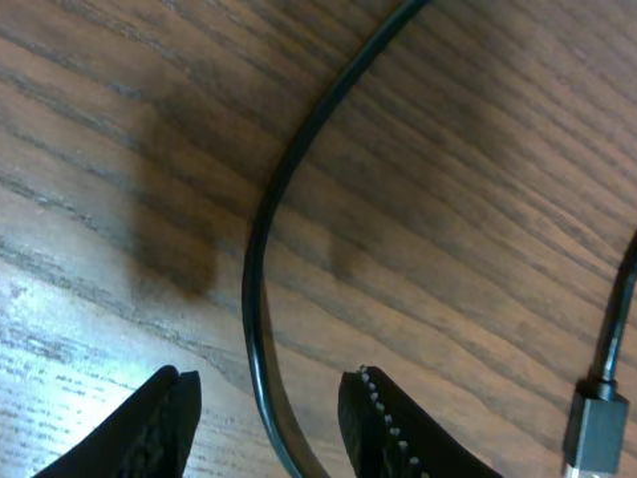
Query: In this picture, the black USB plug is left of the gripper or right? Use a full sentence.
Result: Aligning the TCP with the black USB plug requires a shift to the right.
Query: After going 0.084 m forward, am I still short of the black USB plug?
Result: no
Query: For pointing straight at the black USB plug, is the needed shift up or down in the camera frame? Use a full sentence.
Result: To point straight at the black USB plug, the robot's hand shifts in its camera picture down.
